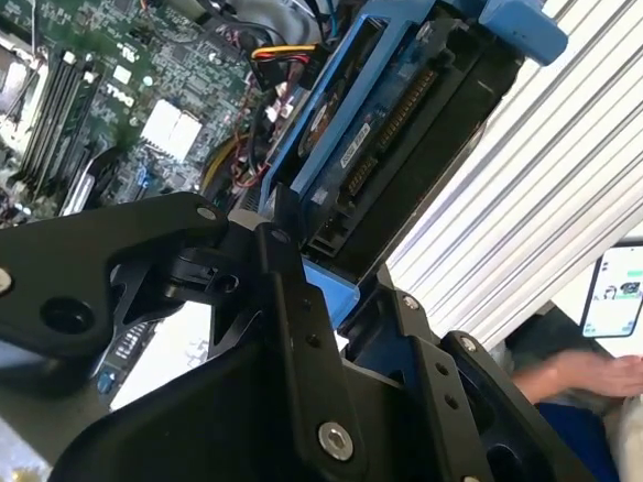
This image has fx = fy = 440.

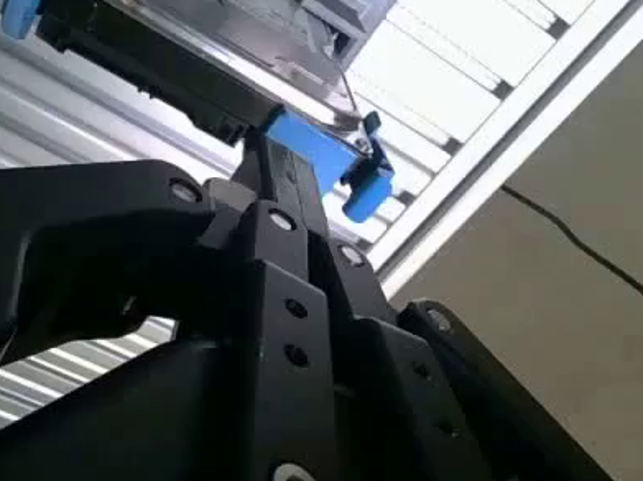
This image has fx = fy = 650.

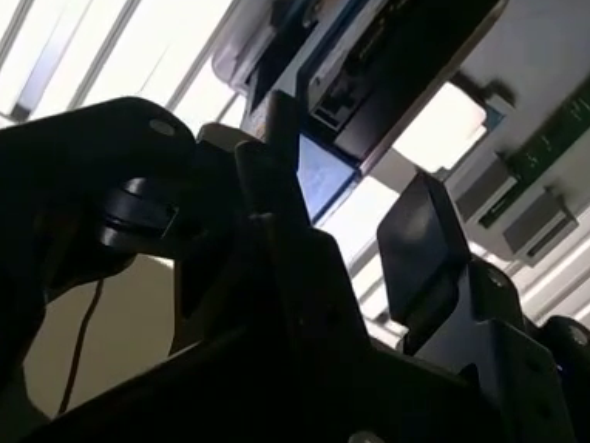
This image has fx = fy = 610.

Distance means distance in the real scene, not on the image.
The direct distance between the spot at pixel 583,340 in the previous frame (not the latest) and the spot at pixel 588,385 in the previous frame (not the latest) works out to 76 mm.
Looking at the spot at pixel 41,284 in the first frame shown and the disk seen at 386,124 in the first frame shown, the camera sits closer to the spot at pixel 41,284 in the first frame shown.
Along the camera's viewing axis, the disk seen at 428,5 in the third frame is 131 mm out.
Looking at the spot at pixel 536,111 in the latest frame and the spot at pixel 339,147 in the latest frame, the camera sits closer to the spot at pixel 339,147 in the latest frame.
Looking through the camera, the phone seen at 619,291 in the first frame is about 627 mm away.
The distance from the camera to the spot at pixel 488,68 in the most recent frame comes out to 282 mm.
